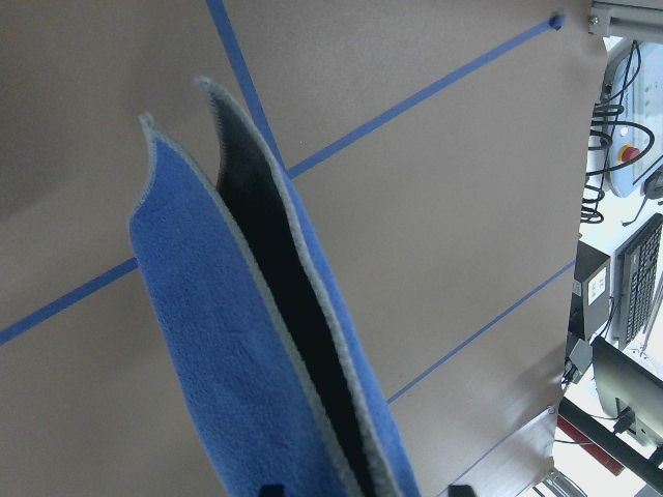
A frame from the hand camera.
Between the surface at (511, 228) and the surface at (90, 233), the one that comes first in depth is the surface at (90, 233).
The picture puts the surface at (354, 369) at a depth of 16.4 centimeters.
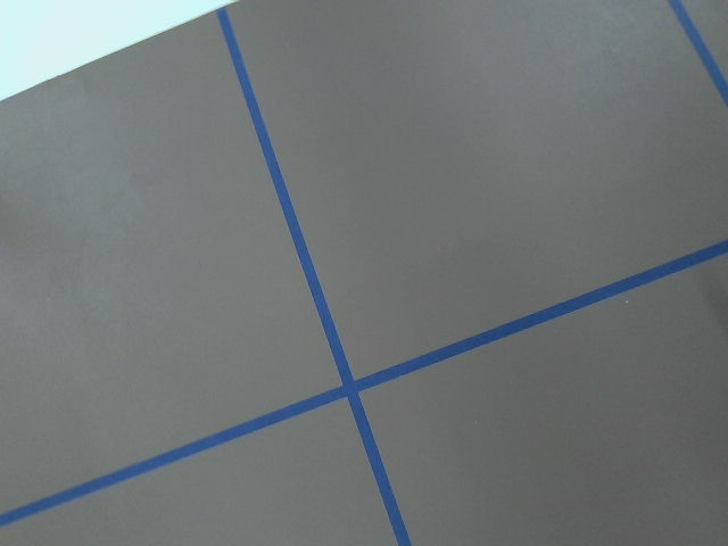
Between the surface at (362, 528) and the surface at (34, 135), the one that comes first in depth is the surface at (362, 528).
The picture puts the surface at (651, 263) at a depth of 44.7 centimeters.
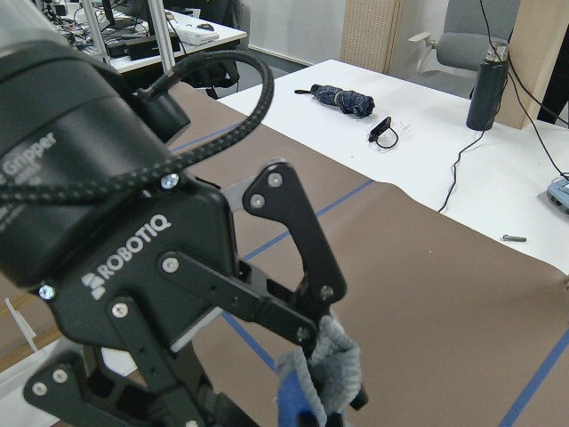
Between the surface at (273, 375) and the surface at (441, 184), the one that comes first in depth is the surface at (273, 375).
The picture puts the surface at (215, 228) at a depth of 15.9 centimeters.
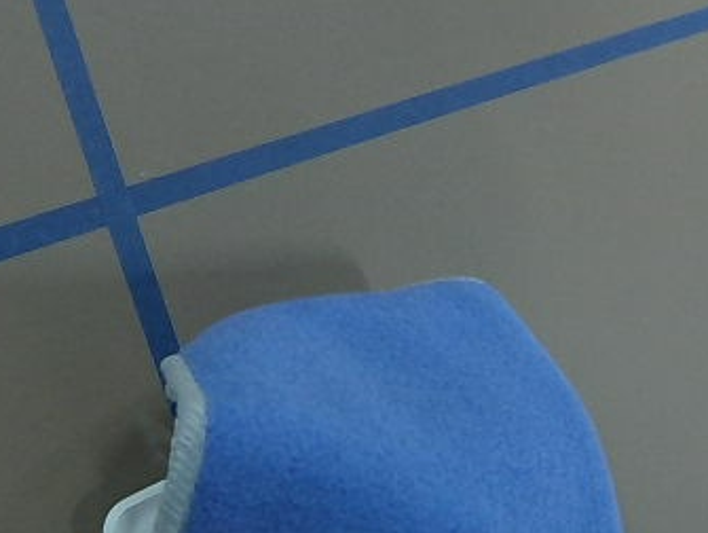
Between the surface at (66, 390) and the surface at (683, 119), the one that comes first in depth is the surface at (66, 390).
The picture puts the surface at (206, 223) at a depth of 32.5 centimeters.
